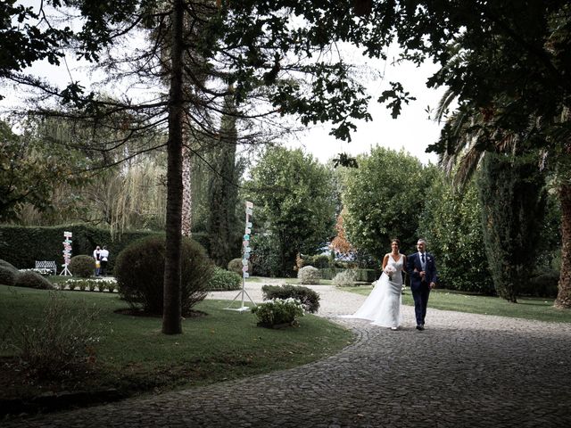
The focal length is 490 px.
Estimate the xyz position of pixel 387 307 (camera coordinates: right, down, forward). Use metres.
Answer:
(2.64, 2.41, 12.70)

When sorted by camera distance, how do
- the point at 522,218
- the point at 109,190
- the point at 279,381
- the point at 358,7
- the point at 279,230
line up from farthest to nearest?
the point at 279,230 → the point at 109,190 → the point at 522,218 → the point at 279,381 → the point at 358,7

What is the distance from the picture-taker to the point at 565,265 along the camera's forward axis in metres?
18.5

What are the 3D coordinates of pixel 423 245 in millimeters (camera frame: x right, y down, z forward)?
(3357, 771, 11953)

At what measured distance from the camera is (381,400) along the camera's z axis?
569 cm

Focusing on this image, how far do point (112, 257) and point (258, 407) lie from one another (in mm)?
31972

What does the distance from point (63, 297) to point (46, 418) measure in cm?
271

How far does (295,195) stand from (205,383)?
3770cm

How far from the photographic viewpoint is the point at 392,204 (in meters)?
35.3

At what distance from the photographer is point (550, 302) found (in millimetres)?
22766

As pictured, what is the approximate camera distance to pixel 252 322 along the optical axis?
11219mm

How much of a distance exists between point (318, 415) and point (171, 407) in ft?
5.14

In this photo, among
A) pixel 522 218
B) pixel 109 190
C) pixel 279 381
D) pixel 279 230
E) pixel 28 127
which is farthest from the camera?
pixel 279 230

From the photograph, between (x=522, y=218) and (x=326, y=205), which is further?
(x=326, y=205)

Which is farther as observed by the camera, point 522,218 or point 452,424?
point 522,218

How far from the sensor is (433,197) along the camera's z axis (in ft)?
97.7

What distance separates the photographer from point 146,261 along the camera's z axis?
10656 millimetres

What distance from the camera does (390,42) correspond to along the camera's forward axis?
7617 millimetres

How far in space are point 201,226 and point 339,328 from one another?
134ft

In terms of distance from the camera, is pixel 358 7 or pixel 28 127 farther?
pixel 28 127

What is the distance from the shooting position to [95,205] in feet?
107

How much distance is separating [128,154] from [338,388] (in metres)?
6.68

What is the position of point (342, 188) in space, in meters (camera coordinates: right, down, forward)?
(7.69, -3.45, 66.62)
